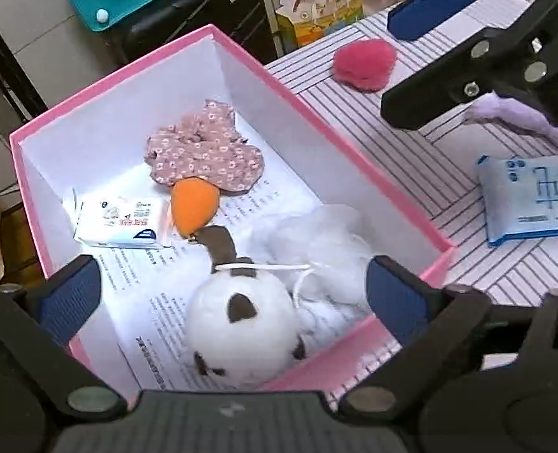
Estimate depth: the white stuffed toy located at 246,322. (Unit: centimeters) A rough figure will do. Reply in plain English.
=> That's 28 cm.
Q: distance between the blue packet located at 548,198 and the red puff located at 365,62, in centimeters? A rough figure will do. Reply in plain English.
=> The distance is about 22 cm.
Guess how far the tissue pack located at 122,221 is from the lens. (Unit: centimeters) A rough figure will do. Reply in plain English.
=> It's roughly 39 cm from the lens.
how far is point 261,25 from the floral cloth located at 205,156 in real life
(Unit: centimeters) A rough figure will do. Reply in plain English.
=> Roughly 75 cm.
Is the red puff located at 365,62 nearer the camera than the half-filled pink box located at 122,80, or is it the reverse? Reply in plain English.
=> Going with the half-filled pink box.
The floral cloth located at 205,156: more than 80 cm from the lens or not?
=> no
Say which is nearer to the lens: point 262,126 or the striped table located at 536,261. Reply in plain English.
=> The striped table located at 536,261 sits closer.
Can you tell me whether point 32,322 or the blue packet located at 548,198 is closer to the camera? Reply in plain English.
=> Point 32,322 is in front.
